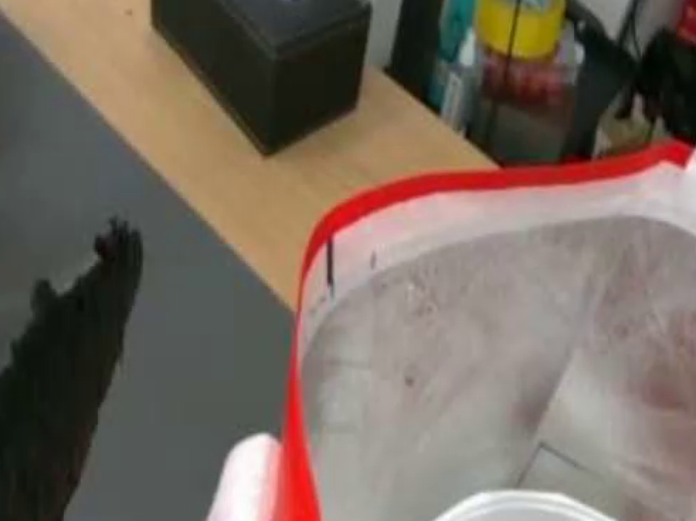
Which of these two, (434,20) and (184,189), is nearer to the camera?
(184,189)

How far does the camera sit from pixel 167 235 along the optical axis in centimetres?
59.7

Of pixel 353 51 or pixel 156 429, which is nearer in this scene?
pixel 156 429

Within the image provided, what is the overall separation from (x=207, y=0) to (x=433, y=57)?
380mm

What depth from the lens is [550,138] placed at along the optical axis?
1.001 metres

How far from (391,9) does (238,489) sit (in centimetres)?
86.0

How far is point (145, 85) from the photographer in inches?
27.57

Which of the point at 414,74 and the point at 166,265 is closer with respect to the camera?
the point at 166,265

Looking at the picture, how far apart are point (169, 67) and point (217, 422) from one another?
0.333 meters

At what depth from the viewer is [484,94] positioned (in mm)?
965

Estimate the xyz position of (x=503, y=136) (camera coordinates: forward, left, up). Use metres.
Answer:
(0.979, -0.224, 0.134)

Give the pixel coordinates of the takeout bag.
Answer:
(598, 367)

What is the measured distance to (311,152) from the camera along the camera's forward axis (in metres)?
0.691

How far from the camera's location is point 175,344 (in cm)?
53.8

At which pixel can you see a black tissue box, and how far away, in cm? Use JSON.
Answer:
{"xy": [258, 36], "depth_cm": 61.6}

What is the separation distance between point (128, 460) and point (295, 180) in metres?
0.267

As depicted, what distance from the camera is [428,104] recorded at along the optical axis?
3.252 feet

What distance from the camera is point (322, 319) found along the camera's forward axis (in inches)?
8.44

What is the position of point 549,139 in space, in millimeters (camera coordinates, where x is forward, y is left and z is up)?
(1004, -297, 135)
